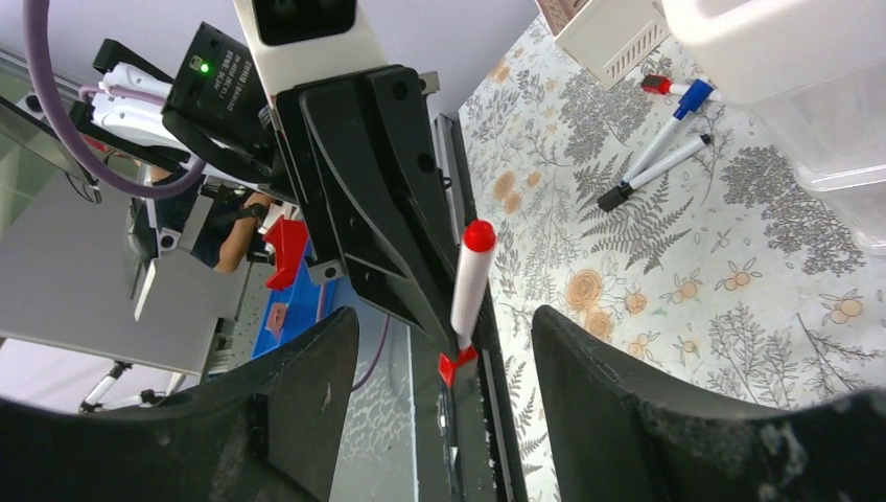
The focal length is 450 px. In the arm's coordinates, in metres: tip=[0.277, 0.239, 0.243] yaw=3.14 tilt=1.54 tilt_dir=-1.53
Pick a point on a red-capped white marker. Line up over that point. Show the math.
Red-capped white marker: pixel (478, 243)
Spot straight below the gripper: (465, 319)
Offset right in the picture ≈ 0.030 m
Offset up in the picture ≈ 0.005 m
Picture right, in the arm's axes = (cos(yaw), sin(yaw)) = (cos(3.14), sin(3.14)) = (-1.000, 0.002)
Picture up, in the arm's axes = (-sin(yaw), cos(yaw)) = (-0.002, -1.000)
Move = offset right × picture right + offset up × picture up = 0.030 × (-1.000, 0.002) + 0.005 × (-0.002, -1.000) = (-0.030, -0.005) m
Goal = tip + move = (0.277, 0.239) + (-0.030, -0.005) = (0.247, 0.234) m
Distance to move = √((-0.030)² + (-0.005)²) = 0.030 m
Lined up already (within 0.02 m)? 0.030 ≥ 0.02, so no
